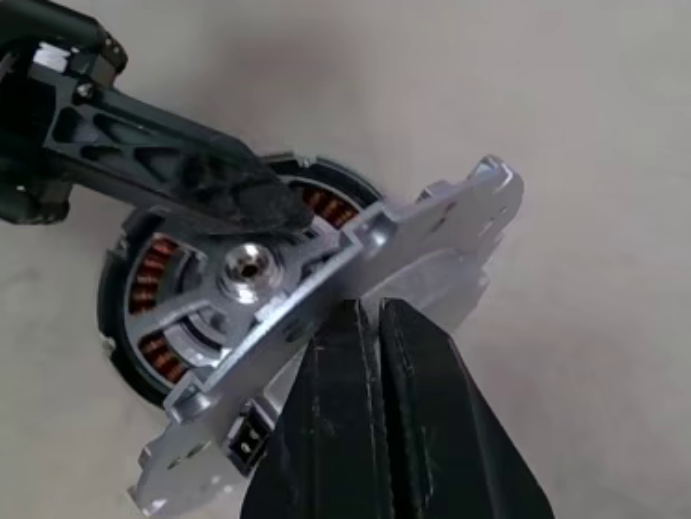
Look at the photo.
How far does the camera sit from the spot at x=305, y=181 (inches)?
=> 9.2 inches
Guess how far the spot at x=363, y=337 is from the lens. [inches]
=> 3.4 inches
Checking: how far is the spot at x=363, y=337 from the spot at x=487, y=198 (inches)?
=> 1.4 inches
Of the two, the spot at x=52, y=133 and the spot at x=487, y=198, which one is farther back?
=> the spot at x=52, y=133
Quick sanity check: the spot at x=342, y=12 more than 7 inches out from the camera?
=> yes
